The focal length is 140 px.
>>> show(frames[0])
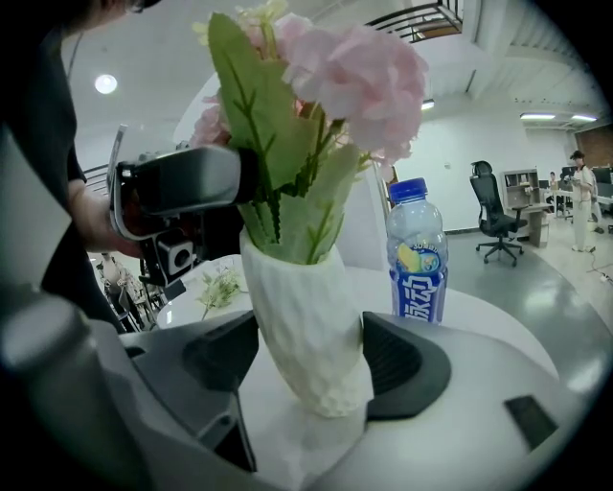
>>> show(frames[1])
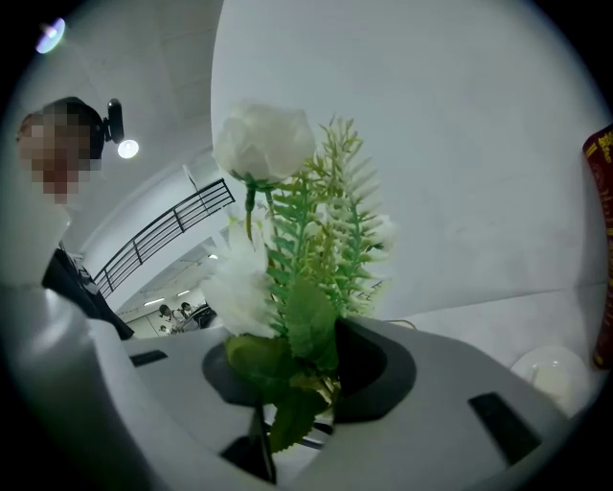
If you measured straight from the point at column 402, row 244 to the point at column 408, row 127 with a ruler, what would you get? 28.7 centimeters
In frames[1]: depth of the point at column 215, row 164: 345.7 centimeters
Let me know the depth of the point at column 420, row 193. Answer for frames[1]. 25.3 centimeters
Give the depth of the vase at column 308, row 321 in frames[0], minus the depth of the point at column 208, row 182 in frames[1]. -341.5 centimeters
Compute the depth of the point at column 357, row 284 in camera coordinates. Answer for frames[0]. 36.0 centimeters
